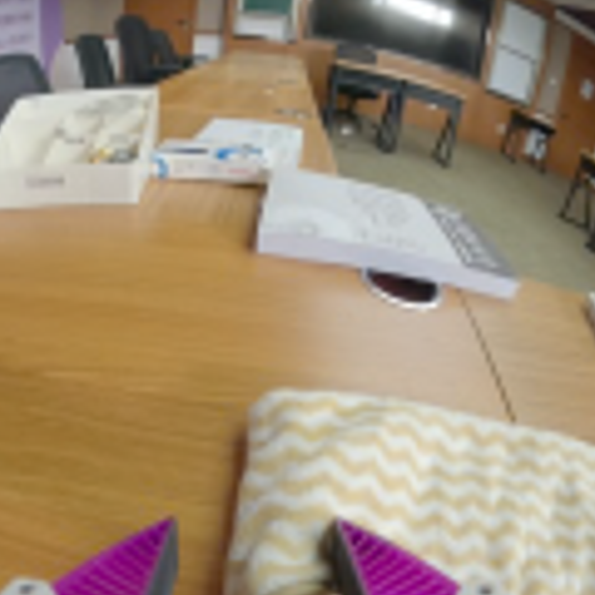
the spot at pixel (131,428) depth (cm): 24.0
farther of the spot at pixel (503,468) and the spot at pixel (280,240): spot at pixel (280,240)
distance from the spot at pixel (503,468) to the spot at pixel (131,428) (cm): 23.0
